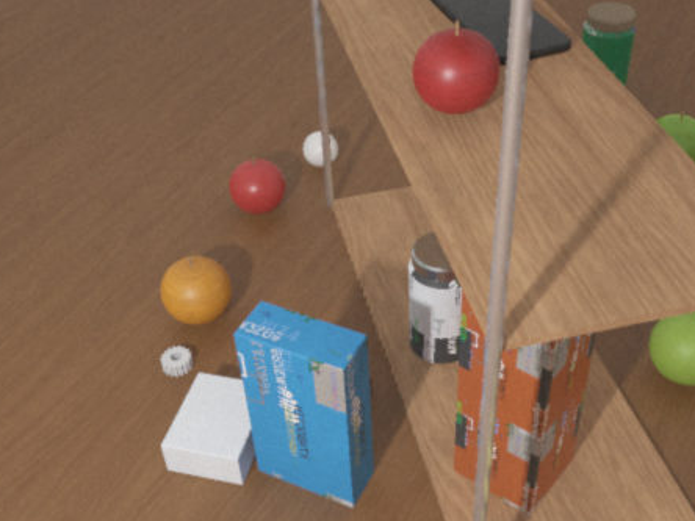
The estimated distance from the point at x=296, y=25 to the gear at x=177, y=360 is 729 millimetres.
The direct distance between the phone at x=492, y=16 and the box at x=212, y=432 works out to 433 millimetres.
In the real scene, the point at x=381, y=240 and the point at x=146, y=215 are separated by 282 millimetres, point to point.
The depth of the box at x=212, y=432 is 775 millimetres.
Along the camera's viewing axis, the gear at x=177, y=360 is 873 millimetres out.
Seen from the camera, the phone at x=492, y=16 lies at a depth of 800 millimetres.
